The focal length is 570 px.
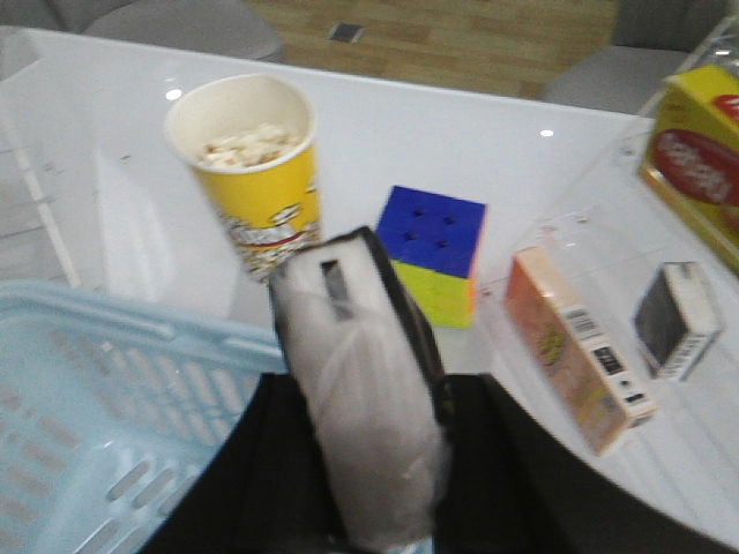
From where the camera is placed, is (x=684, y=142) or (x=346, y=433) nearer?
(x=346, y=433)

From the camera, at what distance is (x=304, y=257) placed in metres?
0.104

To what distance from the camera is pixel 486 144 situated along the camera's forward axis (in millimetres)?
675

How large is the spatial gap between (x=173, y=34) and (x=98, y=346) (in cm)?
118.2

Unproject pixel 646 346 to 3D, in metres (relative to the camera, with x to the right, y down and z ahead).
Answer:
(0.201, 0.060, 0.411)

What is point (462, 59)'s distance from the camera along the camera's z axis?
2.095 m

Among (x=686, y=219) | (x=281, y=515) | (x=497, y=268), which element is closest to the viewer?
(x=281, y=515)

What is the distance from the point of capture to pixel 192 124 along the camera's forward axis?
45.6 centimetres

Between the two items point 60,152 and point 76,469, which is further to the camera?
point 60,152

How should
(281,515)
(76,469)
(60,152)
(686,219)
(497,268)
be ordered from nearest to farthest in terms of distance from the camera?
(281,515), (686,219), (76,469), (497,268), (60,152)

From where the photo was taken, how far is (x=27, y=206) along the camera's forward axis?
63.7 cm

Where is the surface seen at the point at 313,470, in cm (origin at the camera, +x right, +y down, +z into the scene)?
(-0.9, 3.4, 9.3)

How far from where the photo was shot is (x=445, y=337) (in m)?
0.521

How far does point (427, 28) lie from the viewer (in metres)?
2.223

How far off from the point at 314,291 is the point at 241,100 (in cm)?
41.1

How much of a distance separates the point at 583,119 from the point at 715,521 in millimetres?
459

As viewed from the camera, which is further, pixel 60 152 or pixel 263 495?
pixel 60 152

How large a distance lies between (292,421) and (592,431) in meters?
0.403

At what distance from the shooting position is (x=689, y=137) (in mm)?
375

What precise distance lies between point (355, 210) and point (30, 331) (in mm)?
344

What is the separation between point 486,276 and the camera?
21.53 inches

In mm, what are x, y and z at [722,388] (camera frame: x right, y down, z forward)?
(301, 105, 484)

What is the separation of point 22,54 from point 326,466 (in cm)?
91.8
